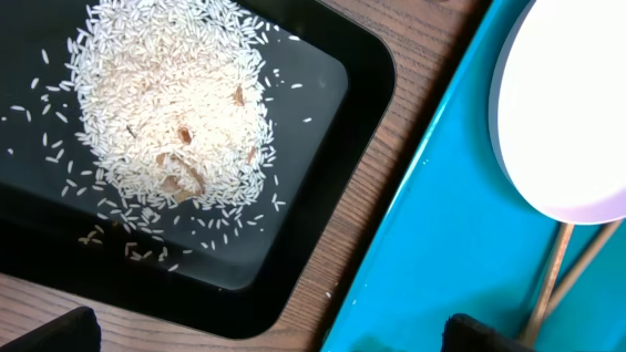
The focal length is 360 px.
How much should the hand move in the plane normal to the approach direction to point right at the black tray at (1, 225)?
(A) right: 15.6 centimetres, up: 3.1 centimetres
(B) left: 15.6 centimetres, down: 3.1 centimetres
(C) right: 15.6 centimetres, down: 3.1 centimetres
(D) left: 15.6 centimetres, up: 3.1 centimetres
B
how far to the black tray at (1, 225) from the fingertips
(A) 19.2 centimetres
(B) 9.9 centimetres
A
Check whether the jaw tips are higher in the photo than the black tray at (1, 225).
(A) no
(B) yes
A
